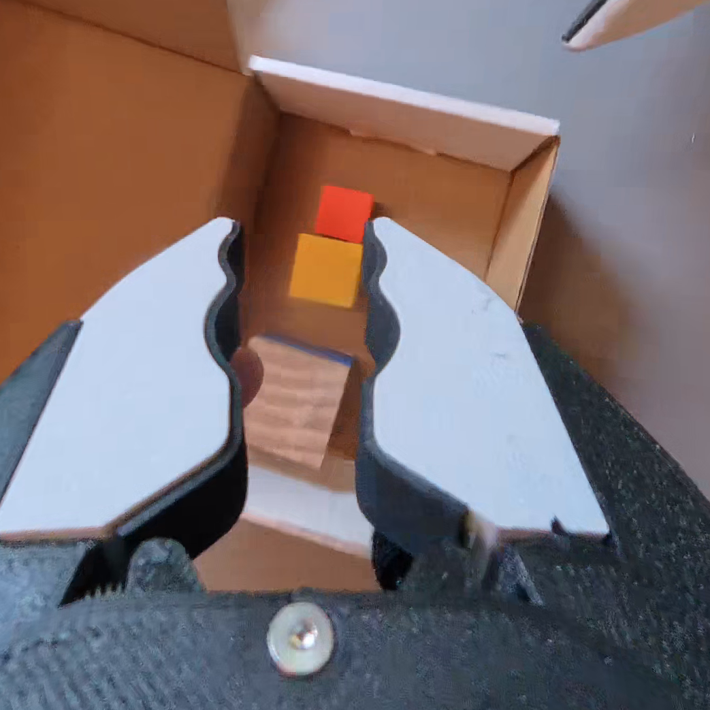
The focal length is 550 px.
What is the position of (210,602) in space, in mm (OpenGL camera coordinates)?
(-14, -23, -56)

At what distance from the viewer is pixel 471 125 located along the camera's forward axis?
6.99 inches

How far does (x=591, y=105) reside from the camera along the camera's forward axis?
0.218 meters

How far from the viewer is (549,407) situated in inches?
3.30

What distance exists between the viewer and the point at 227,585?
0.265 metres

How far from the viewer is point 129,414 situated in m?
0.076

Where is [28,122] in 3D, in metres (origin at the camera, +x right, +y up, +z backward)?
(-0.102, 0.073, -0.152)

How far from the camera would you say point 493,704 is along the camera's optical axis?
0.174 feet

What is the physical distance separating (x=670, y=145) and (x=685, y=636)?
0.706 ft

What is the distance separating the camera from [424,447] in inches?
3.02

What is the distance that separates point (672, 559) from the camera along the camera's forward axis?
0.068 m

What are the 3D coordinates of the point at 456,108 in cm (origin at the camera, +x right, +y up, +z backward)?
(3.2, 8.2, -17.1)

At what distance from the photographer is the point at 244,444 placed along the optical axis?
0.076 m
